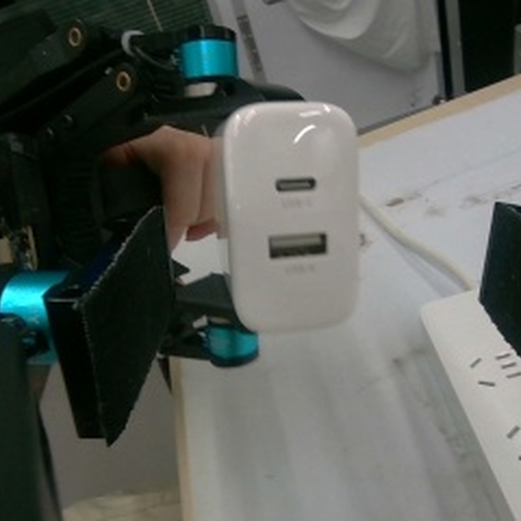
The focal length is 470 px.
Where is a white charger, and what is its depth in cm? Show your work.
Position in the image: (285, 144)
Endpoints: (285, 102), (290, 328)
Span in the image = sqrt((290 - 285)^2 + (328 - 102)^2) = 226 px
Real span: about 4.8 cm
Distance from the camera = focal length * real span / span in the image = 470 * 4.8 / 226 = 10.0 cm
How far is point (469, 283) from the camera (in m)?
0.320
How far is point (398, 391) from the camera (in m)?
0.279
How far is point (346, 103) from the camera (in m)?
1.888
